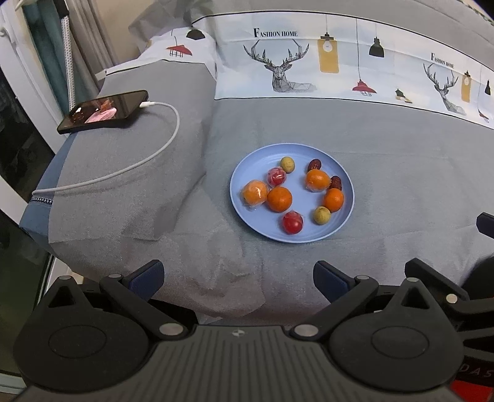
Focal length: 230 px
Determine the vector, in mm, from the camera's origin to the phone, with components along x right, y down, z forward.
(-183, -138, 274)
